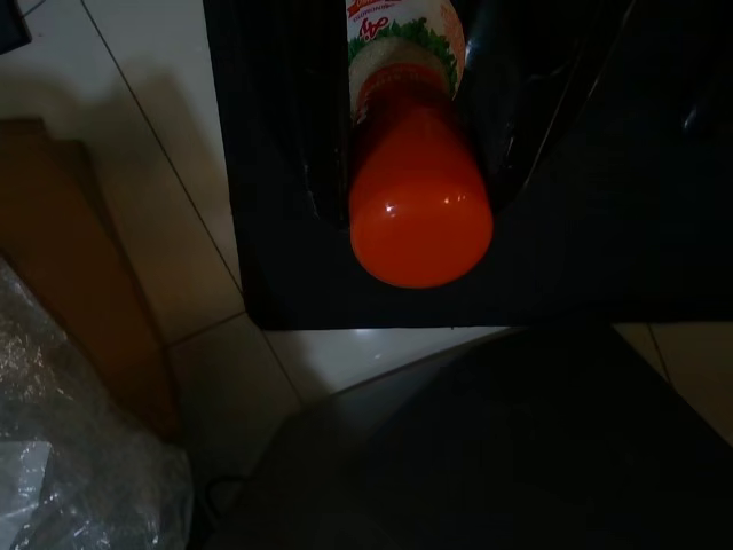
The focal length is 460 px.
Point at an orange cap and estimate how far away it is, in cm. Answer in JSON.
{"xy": [418, 203], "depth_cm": 7.0}
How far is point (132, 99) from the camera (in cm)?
70.9
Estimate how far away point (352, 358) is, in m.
0.795
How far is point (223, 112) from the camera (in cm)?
69.8
